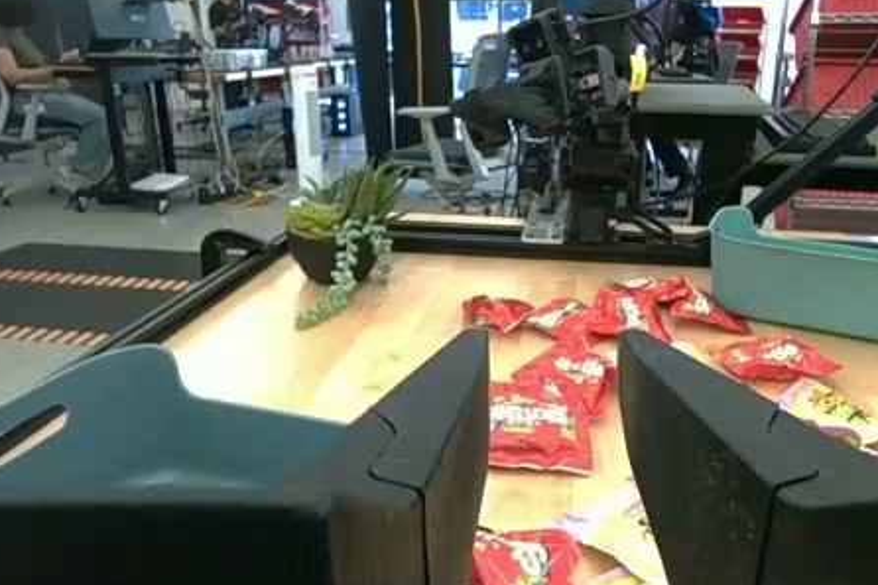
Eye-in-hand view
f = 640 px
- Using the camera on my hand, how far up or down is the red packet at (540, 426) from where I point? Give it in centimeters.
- 18.7 centimeters down.
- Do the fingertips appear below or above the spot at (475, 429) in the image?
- Above.
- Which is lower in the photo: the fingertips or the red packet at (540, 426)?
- The red packet at (540, 426).
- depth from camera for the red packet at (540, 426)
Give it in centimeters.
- 39.7 centimeters.
